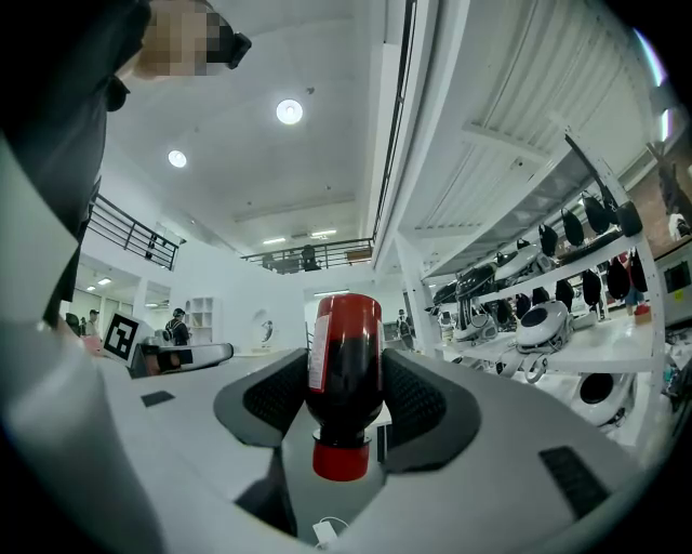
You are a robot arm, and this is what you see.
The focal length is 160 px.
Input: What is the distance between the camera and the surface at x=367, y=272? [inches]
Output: 191.9in.
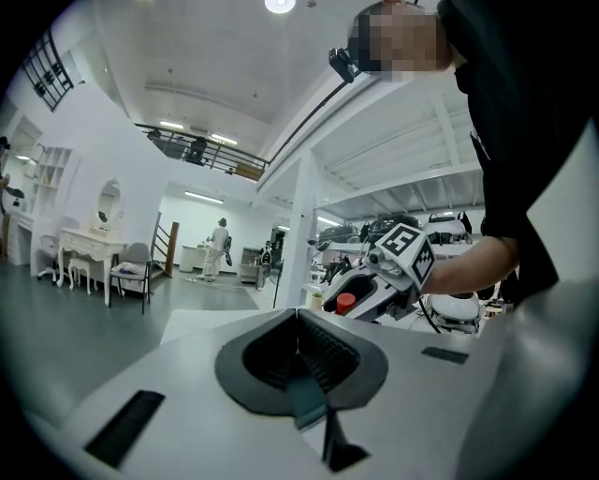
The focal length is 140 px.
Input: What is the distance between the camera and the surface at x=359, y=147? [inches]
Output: 65.6in.
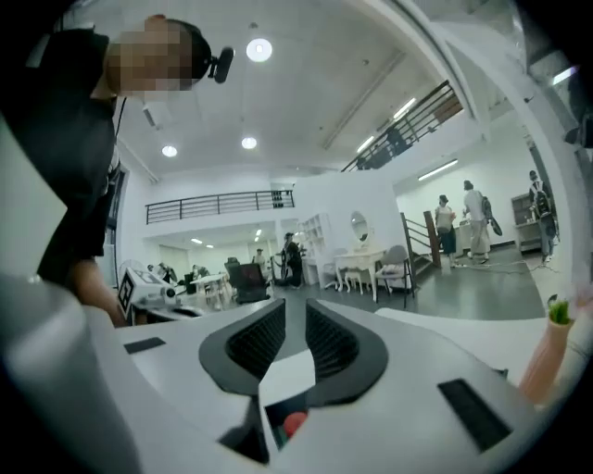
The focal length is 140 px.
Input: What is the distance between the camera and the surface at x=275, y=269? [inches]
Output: 176.8in.
